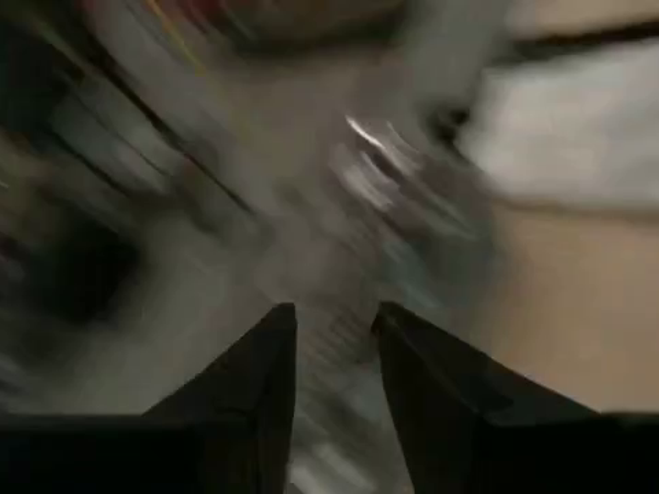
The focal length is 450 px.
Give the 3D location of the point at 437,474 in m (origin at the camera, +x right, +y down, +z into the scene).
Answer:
(0.018, 0.038, 0.075)

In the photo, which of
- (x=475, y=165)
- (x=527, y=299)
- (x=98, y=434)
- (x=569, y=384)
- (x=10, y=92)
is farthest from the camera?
(x=10, y=92)

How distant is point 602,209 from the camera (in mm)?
472

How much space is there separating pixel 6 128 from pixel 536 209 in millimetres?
2262

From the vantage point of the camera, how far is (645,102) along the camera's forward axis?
0.46 m

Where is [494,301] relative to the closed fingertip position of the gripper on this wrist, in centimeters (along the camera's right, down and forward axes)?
(16.8, 3.6, 36.2)

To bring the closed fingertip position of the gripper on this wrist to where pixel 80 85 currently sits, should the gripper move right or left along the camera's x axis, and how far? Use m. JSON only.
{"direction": "left", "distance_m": 1.196}

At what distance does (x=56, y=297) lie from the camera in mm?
2108

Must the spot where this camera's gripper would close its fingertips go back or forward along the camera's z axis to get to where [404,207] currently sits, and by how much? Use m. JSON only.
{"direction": "forward", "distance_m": 0.292}

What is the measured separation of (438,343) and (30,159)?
2411 mm

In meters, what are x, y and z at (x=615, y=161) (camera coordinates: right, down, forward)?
(0.283, -0.085, 0.461)

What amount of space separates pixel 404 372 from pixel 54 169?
2400 millimetres

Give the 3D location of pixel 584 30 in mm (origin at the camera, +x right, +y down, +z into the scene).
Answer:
(333, -284, 606)

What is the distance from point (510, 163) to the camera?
0.52 m

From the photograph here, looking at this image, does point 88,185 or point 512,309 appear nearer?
point 512,309

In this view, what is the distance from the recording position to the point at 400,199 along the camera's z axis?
0.40m

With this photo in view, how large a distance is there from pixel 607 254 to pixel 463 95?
316 mm

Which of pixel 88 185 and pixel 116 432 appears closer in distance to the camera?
pixel 116 432

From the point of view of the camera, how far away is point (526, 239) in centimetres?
49.5

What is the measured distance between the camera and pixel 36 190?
6.600ft

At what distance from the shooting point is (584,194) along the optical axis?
47.1 centimetres

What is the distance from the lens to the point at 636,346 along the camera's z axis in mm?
391

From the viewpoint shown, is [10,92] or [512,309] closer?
[512,309]

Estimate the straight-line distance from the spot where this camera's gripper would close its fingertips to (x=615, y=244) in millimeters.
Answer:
435

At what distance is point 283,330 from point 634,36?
65.3 cm

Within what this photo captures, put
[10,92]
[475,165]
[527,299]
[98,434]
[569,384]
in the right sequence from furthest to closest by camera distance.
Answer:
[10,92]
[475,165]
[527,299]
[569,384]
[98,434]

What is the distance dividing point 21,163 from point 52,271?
1.730 ft
